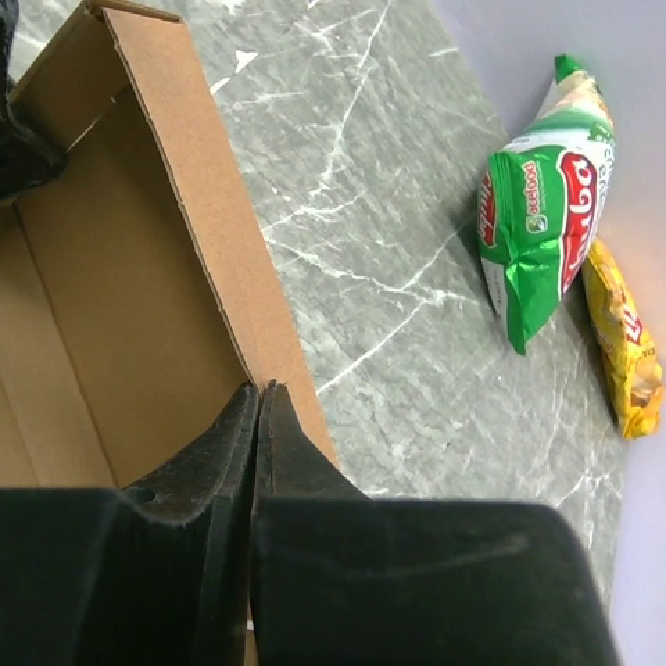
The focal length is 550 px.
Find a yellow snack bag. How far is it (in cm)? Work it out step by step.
Location: (634, 373)
Edges: (600, 240), (649, 433)
Span in the image = sqrt((649 - 600)^2 + (433 - 240)^2) = 199 px
Real span: about 22.7 cm
Distance from the camera = focal length * real span / span in the image = 550 * 22.7 / 199 = 62.7 cm
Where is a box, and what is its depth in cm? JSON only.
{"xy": [82, 332], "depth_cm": 21.9}
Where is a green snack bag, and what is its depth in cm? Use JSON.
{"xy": [544, 183], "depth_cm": 40.7}
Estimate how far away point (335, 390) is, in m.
0.348
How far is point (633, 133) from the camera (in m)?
0.558
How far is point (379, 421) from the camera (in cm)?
36.9
